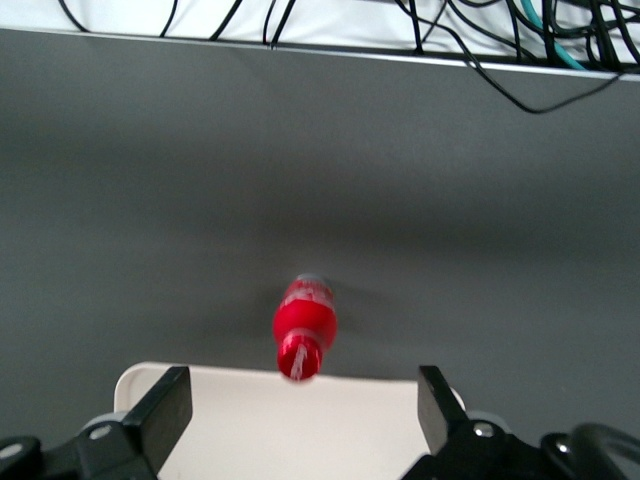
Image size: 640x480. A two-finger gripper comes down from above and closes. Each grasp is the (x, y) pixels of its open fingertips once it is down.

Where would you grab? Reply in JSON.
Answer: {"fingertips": [[251, 364], [347, 311]]}

